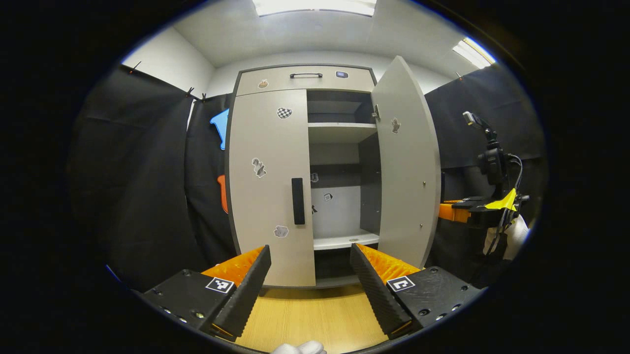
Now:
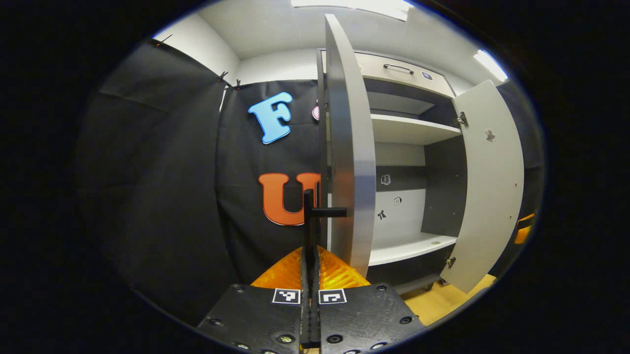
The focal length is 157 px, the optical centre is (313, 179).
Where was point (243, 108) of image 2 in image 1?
[206, 120]
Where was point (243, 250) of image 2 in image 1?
[210, 240]
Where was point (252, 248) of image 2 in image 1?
[216, 238]
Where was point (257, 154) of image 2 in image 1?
[216, 158]
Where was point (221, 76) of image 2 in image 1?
[189, 92]
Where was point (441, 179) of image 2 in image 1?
[364, 176]
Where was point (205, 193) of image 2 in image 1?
[178, 193]
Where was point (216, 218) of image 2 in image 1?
[188, 212]
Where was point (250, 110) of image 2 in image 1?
[211, 121]
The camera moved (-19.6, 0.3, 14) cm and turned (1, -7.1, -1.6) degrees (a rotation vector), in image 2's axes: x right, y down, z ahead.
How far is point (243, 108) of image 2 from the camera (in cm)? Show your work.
In image 1: (206, 120)
Lens distortion: too large to triangulate
Depth by eye ≈ 73.0 cm
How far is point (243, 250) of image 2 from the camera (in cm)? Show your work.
In image 1: (210, 240)
Lens distortion: too large to triangulate
Depth by eye ≈ 71.4 cm
